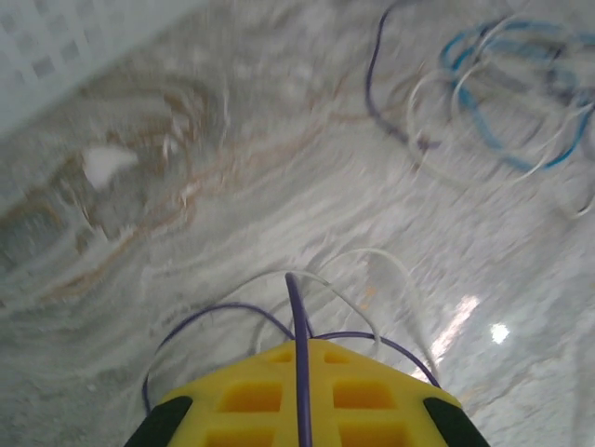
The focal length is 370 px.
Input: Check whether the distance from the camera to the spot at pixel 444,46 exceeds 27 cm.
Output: no
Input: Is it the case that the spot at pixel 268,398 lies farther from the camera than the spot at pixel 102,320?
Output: no
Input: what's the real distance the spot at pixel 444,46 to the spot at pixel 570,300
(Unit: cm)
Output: 15.2 cm
